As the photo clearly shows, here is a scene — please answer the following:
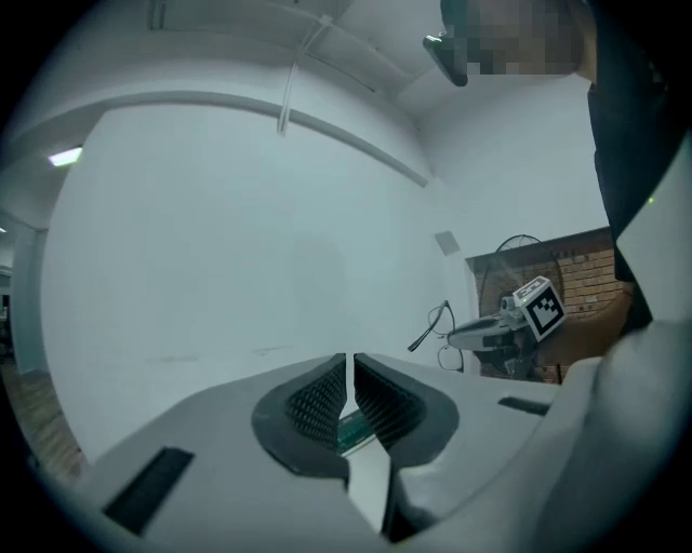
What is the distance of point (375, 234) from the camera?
2.835 feet

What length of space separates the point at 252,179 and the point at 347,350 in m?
0.809

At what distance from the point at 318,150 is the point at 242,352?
976 mm

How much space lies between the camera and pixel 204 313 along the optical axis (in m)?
0.410

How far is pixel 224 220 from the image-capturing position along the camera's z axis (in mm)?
474

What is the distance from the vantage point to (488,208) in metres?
1.033

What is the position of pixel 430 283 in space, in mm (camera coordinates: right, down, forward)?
(606, 63, 1119)

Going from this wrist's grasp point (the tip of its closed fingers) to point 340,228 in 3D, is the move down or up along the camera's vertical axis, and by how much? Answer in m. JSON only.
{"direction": "up", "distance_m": 0.270}

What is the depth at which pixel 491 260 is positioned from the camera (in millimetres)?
1134

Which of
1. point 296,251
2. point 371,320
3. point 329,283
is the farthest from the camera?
point 371,320

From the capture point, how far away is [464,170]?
1144 millimetres

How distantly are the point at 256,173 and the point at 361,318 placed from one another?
2.536 feet

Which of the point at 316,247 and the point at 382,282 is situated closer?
the point at 316,247

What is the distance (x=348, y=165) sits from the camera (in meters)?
0.837

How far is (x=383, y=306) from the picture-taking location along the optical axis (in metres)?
0.819

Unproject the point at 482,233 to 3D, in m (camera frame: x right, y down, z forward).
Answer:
(1.089, -0.333, 1.082)

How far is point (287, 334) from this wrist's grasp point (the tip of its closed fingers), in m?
0.517

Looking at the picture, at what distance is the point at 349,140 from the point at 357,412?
1356 mm

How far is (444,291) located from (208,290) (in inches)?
58.55

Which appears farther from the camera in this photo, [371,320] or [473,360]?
[473,360]

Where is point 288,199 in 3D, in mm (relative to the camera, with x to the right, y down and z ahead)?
(-246, -313, 617)

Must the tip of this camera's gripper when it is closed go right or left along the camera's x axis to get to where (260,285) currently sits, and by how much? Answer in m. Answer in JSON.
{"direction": "left", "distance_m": 0.309}

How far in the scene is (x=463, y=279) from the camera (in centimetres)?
120.7

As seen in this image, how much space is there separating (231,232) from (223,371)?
1.525ft

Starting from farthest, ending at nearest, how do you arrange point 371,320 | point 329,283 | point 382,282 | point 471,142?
1. point 471,142
2. point 382,282
3. point 371,320
4. point 329,283

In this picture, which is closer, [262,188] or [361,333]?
[262,188]

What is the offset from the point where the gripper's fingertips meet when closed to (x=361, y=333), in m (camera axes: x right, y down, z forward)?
(0.055, 0.215, 0.612)
